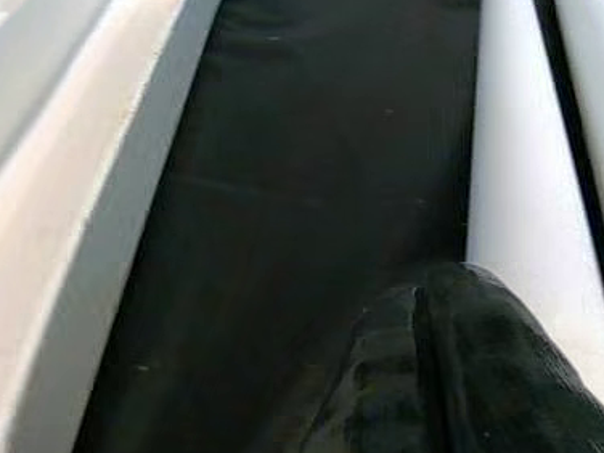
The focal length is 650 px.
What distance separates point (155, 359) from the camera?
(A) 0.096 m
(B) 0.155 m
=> (B)
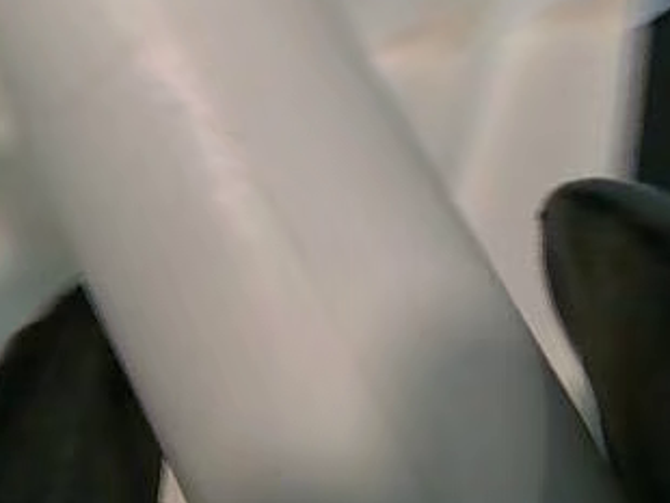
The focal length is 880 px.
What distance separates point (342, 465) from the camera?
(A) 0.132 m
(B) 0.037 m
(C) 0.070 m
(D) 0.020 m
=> (C)
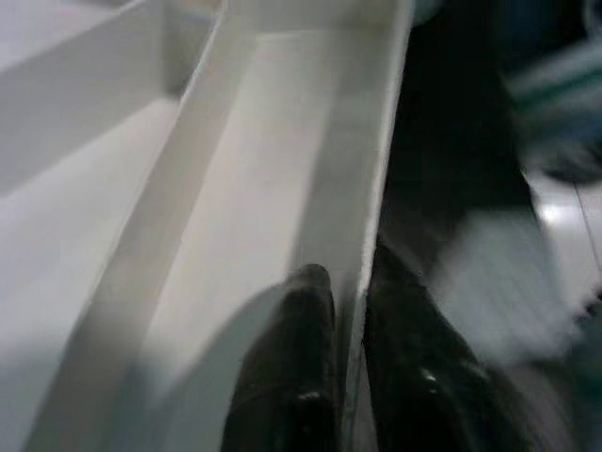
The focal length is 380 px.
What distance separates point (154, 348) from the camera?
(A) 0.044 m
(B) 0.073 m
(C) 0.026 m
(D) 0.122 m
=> (D)
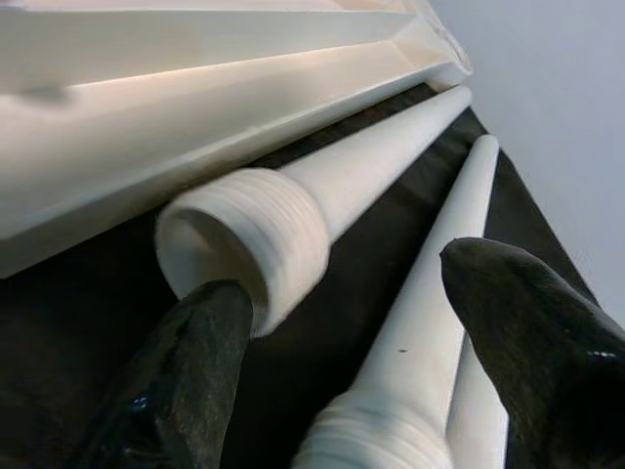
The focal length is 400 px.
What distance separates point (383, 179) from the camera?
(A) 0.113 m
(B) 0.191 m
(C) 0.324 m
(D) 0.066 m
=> (B)
